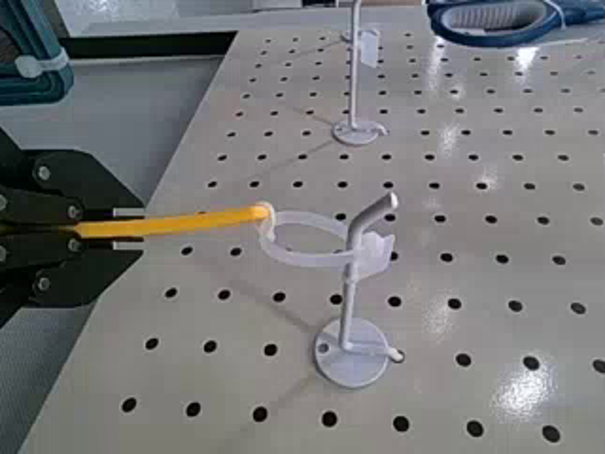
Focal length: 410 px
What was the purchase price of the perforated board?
The photo cannot show this.
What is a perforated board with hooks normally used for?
It is normally used for hanging and organizing tools or other items.
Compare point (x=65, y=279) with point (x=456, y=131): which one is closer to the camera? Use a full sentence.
Checking point (x=65, y=279) against point (x=456, y=131), the one with less depth is point (x=65, y=279).
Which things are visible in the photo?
In view are a black gripper, a yellow strip, a translucent white ring, metal hooks on round bases, a perforated board, and partly visible teal and blue objects.
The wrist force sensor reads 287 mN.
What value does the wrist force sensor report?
The wrist force sensor reports 287 mN.
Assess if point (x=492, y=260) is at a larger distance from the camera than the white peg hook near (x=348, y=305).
yep
